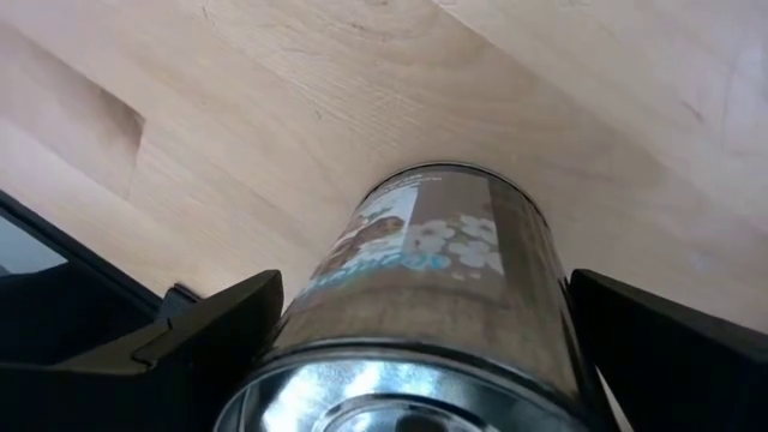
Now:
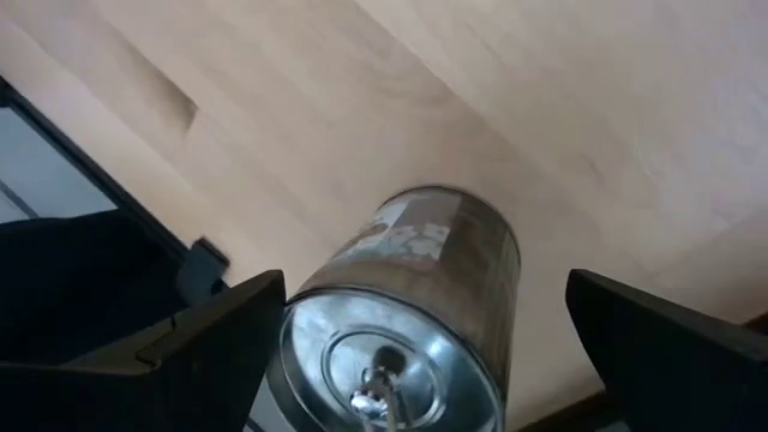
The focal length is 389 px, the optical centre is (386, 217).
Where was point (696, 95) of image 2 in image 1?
out of view
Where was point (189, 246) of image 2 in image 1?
[162, 295]
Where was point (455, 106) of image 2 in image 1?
[491, 60]
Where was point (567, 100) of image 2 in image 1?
[655, 24]
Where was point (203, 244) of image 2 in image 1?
[178, 290]
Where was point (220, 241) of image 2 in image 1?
[196, 283]
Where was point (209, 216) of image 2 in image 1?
[180, 255]
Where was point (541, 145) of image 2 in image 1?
[620, 97]
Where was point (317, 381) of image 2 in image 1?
out of view
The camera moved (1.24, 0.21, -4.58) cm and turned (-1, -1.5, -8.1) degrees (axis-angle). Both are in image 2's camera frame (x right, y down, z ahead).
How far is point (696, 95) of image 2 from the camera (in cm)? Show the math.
Match in image 1: out of view, so can't triangulate
Depth by eye ≈ 12.9 cm
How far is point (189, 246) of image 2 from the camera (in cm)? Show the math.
Match in image 1: (162, 295)
Lens distortion: small
With the camera's turn undone = (162, 295) rotated by (1, 1.5, 8.1) degrees = (168, 256)
Disparity in x = 168 − 189 = -21 px
Pixels from centre = 168 − 386 = -218 px
Depth = (focal length × move right − pixels from centre × move ahead) ÷ disparity = (389 × 1.24 − (-218) × (-4.58)) ÷ (-21) = (482.36 − 998.44) ÷ (-21) = -516.08 ÷ (-21) = 24.6 cm
